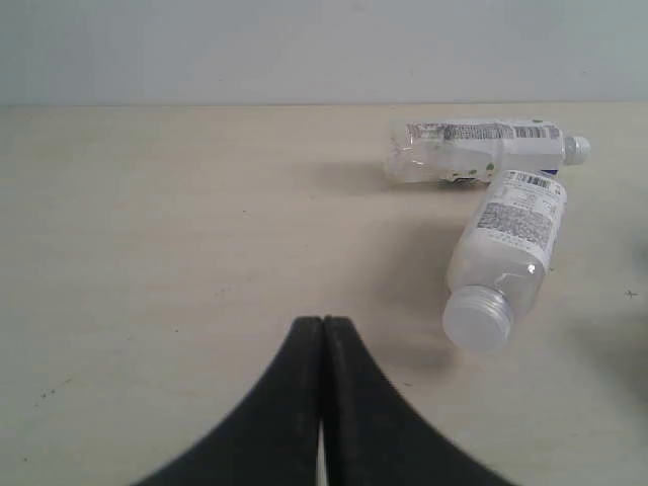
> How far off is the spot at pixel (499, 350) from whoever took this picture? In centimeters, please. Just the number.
34.3
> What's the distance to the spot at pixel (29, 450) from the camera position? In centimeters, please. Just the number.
27.5
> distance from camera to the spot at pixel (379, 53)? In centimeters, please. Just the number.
64.6
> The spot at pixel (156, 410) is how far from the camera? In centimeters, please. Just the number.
29.7
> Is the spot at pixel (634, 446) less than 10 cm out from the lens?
No
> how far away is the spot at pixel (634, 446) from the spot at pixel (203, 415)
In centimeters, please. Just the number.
25.1
